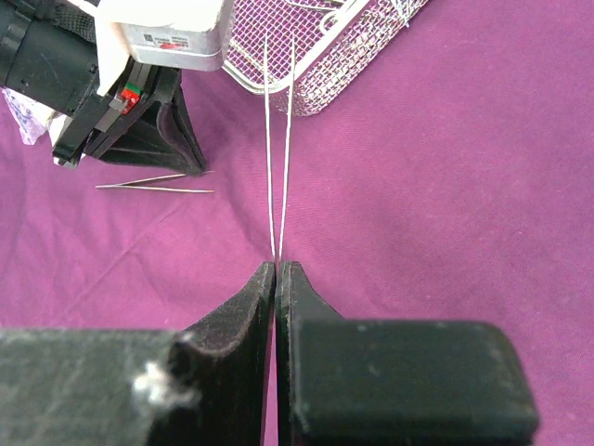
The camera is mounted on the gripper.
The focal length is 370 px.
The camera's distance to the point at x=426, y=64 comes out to 10.2 in.
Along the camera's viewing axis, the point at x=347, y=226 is 10.3 in out.
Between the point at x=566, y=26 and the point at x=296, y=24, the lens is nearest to the point at x=566, y=26.
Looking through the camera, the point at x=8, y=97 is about 14.6 in away.
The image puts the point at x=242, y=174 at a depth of 11.6 in.
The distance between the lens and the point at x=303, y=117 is 11.3 in.
